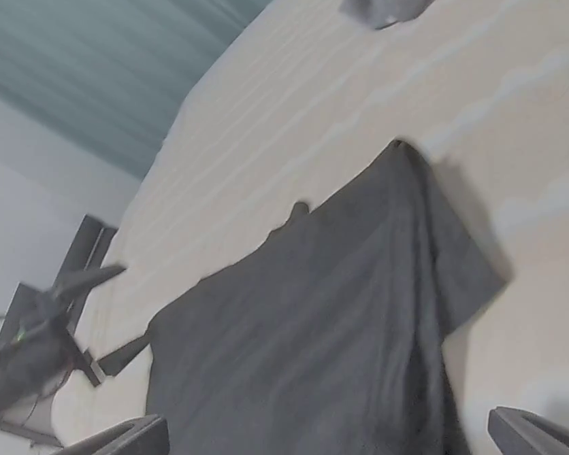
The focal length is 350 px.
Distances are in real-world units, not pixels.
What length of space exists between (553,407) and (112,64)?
7.450 feet

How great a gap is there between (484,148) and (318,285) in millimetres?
115

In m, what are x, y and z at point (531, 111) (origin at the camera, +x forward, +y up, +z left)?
(0.146, 0.059, -0.121)

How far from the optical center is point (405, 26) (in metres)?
0.29

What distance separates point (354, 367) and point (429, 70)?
0.20m

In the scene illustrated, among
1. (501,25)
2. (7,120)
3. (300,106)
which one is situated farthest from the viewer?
(7,120)

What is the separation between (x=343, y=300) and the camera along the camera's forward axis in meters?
0.17

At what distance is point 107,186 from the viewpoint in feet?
8.27

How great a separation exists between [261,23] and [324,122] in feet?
3.04

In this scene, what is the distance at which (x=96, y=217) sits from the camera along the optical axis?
2.44 metres

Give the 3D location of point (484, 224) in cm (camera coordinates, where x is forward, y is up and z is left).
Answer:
(14.3, 0.2, -8.9)

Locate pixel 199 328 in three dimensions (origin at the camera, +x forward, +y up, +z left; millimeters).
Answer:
(283, -83, 71)

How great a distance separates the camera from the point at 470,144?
170 mm

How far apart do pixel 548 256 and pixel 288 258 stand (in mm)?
152

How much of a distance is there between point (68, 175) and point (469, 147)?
2770 millimetres

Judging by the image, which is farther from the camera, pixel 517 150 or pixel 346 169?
pixel 346 169

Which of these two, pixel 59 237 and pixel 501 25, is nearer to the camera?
pixel 501 25

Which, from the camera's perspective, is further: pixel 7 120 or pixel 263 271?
pixel 7 120

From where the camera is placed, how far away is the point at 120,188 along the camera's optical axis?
2.58 meters

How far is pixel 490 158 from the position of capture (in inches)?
6.12

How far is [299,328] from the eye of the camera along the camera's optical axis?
0.18m

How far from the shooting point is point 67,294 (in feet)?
0.99

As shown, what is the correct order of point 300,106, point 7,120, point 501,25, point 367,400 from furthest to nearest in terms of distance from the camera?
point 7,120, point 300,106, point 501,25, point 367,400
